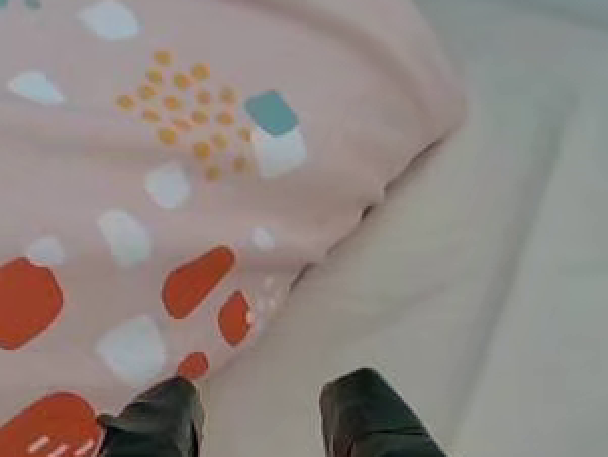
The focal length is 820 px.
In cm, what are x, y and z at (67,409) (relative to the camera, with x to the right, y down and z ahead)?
(-7.5, 5.7, 24.8)

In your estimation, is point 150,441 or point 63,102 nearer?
point 150,441

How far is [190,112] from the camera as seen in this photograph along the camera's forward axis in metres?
0.32

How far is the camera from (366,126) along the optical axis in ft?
1.42

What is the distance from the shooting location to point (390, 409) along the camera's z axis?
3.67 inches

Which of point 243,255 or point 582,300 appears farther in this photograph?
point 582,300

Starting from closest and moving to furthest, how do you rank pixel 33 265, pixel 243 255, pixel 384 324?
pixel 33 265 → pixel 243 255 → pixel 384 324

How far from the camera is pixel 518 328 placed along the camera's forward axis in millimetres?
419

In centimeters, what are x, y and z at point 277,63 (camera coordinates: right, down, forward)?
(-1.3, -7.3, 37.6)

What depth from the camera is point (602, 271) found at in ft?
1.54

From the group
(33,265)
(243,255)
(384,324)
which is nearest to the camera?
(33,265)

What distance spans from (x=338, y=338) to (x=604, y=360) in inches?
4.92

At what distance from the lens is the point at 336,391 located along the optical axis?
10.4cm

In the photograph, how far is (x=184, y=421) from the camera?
0.09m

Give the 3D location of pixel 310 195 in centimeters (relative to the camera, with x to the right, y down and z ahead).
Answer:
(0.2, -1.5, 38.0)

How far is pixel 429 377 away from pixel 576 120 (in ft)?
1.05

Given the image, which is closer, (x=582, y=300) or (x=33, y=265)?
(x=33, y=265)

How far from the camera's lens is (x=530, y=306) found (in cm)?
43.5

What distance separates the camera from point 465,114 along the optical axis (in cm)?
61.7

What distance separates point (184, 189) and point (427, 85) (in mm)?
244

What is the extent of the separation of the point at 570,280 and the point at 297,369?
171 mm

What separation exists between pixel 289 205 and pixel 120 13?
0.11 meters

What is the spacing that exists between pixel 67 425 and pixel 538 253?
308 mm
